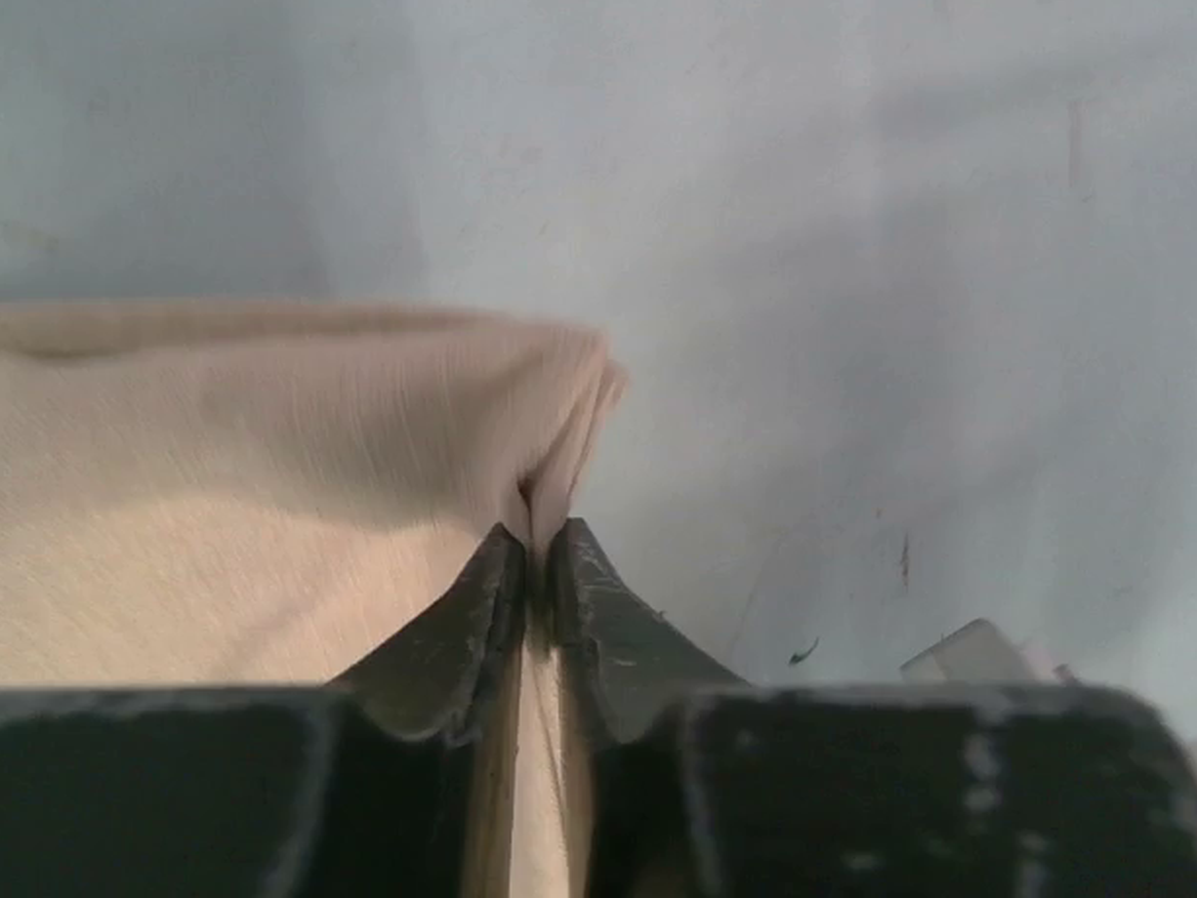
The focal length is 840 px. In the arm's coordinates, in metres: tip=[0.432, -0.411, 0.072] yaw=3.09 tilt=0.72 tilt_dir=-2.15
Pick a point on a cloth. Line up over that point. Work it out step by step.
Cloth: at (161, 492)
Where the gripper would land: (444, 451)
Gap right in the image ≈ -0.061 m
Gap up in the image ≈ 0.007 m (as if seen from straight overhead; perspective puts the point's pixel below the landing spot)
Image right, in the arm's axes = (cos(yaw), sin(yaw)) = (cos(3.09), sin(3.09)) = (-0.999, 0.052)
Image up, in the arm's axes = (-sin(yaw), cos(yaw)) = (-0.052, -0.999)
Move = gap right × image right + gap up × image up = -0.061 × (-0.999, 0.052) + 0.007 × (-0.052, -0.999) = (0.061, -0.010) m
Goal = tip + move = (0.432, -0.411) + (0.061, -0.010) = (0.493, -0.421) m
Distance to move = √(0.061² + (-0.010)²) = 0.062 m
Lined up before the move (within 0.02 m)? 0.062 ≥ 0.02, so no
